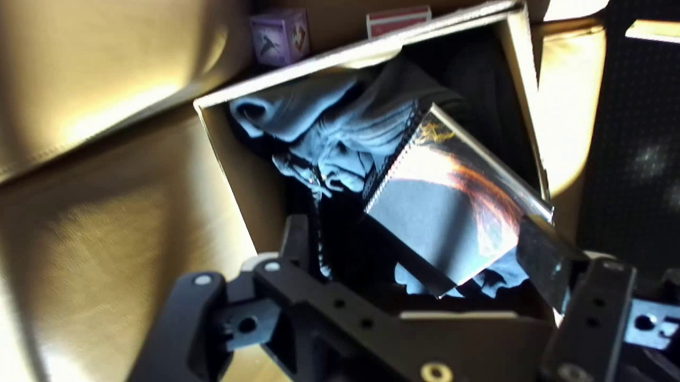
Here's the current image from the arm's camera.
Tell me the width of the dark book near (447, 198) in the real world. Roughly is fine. 15 centimeters
